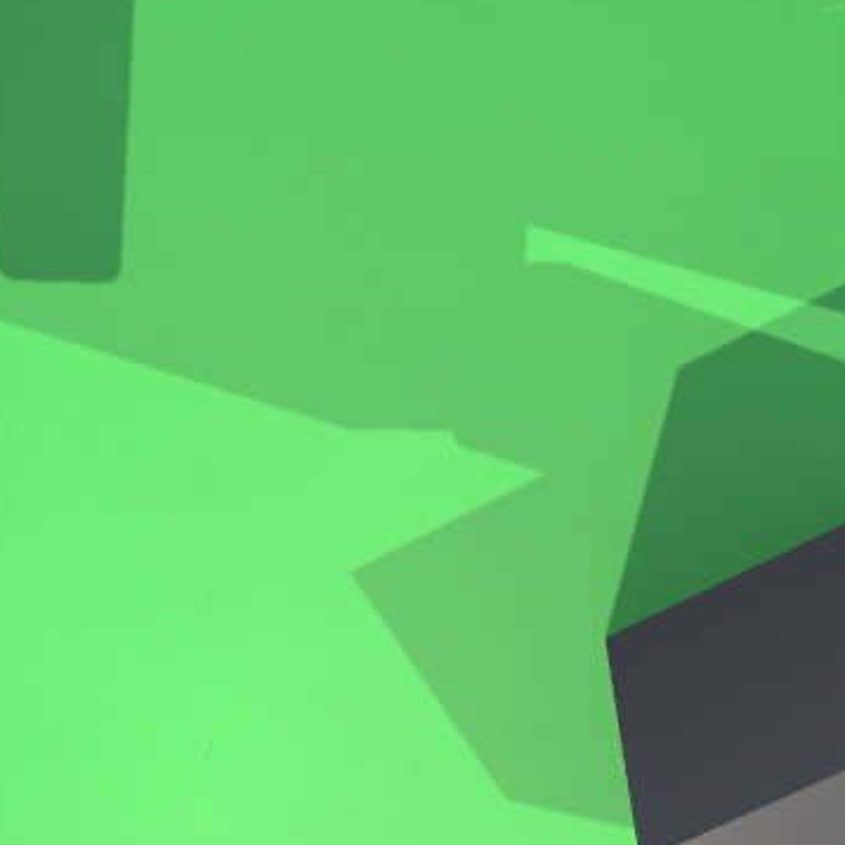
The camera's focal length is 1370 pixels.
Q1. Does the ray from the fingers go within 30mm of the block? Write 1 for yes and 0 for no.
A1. 1

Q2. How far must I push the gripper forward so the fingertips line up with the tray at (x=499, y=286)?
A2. 30mm.

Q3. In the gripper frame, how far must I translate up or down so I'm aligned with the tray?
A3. 23mm up.

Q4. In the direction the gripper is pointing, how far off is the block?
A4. 5mm.

